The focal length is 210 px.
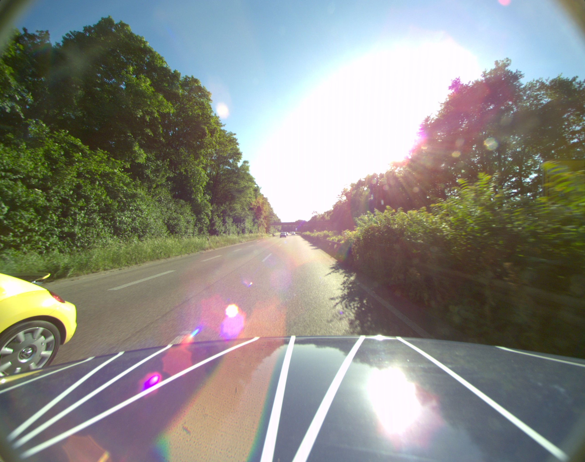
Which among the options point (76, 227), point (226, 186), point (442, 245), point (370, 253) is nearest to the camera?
point (442, 245)

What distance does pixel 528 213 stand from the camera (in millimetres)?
2620

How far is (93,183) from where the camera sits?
12541mm

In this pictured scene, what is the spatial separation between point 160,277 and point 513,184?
31.4 meters

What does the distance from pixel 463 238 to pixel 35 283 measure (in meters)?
6.67

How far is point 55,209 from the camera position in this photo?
929cm

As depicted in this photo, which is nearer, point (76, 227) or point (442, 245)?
point (442, 245)

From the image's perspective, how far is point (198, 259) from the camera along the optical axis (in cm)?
1391

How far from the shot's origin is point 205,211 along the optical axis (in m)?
26.5

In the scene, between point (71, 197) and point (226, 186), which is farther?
point (226, 186)

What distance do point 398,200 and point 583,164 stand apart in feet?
70.1

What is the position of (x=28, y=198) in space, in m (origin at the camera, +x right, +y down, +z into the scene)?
(-10.49, -1.37, 8.13)

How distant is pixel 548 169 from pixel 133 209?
2893 centimetres

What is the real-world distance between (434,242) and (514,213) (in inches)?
50.6

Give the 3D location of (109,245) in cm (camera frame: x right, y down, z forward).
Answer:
(-880, 56, 979)

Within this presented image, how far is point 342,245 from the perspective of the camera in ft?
41.8

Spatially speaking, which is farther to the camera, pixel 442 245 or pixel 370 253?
pixel 370 253

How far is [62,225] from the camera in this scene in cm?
965

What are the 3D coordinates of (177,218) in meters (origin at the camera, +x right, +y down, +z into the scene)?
(-11.31, -1.49, 20.08)

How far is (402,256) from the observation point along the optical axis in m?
5.25

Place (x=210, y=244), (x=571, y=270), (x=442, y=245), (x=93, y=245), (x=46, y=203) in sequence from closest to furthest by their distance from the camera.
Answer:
(x=571, y=270) < (x=442, y=245) < (x=46, y=203) < (x=93, y=245) < (x=210, y=244)

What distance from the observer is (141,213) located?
48.2 feet

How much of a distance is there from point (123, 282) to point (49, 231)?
5007 mm
